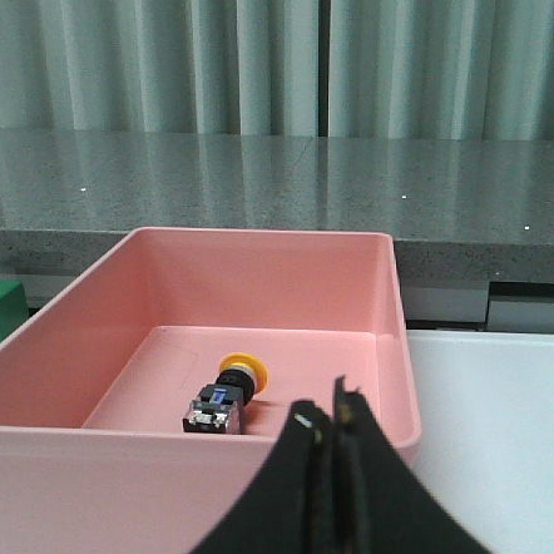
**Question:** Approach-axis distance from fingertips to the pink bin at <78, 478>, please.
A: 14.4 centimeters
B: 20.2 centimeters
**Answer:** A: 14.4 centimeters

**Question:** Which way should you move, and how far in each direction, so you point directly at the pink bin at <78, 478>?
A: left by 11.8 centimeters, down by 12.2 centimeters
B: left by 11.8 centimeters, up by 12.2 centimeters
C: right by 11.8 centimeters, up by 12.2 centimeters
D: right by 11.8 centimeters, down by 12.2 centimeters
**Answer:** A: left by 11.8 centimeters, down by 12.2 centimeters

